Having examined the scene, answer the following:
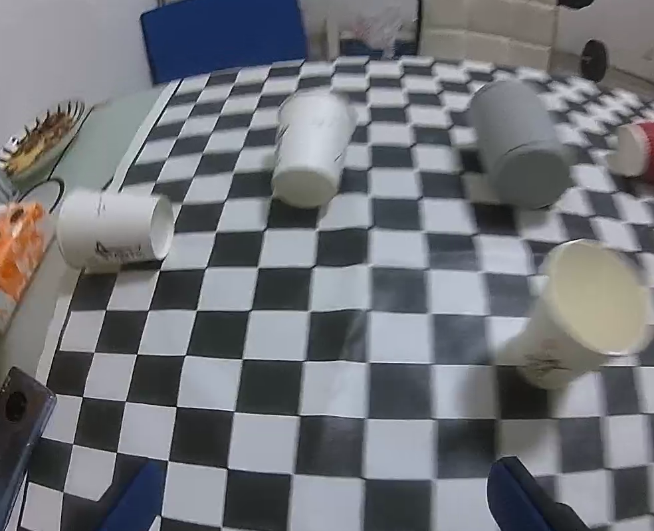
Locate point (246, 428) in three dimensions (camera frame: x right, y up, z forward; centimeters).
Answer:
(-5.3, -10.5, 24.9)

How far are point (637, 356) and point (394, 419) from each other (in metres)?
0.211

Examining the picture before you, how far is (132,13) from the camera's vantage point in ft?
2.844

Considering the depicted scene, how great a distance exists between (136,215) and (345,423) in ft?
0.739

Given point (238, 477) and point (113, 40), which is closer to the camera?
point (238, 477)

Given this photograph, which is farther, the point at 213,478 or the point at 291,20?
the point at 291,20

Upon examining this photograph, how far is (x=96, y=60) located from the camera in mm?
751

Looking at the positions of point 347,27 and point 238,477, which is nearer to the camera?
point 238,477

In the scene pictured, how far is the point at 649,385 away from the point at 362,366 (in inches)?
9.22

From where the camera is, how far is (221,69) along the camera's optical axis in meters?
1.063

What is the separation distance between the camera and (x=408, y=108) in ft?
1.460

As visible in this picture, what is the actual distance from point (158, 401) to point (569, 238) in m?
0.368

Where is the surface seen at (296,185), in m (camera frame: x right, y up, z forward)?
(-0.025, 0.066, 0.333)

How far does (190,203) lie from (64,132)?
306 mm

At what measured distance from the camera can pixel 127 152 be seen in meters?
0.448

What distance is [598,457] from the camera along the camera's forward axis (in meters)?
0.214

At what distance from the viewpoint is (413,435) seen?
238 millimetres

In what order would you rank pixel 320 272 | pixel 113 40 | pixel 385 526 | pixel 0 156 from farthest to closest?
pixel 113 40
pixel 0 156
pixel 320 272
pixel 385 526

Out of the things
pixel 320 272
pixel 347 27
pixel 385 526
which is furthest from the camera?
pixel 347 27

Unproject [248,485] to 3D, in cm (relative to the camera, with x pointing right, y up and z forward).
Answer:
(-5.0, -13.6, 22.5)

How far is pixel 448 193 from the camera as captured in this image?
1.180ft

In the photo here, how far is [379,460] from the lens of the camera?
0.230m

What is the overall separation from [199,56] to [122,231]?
94.7 centimetres
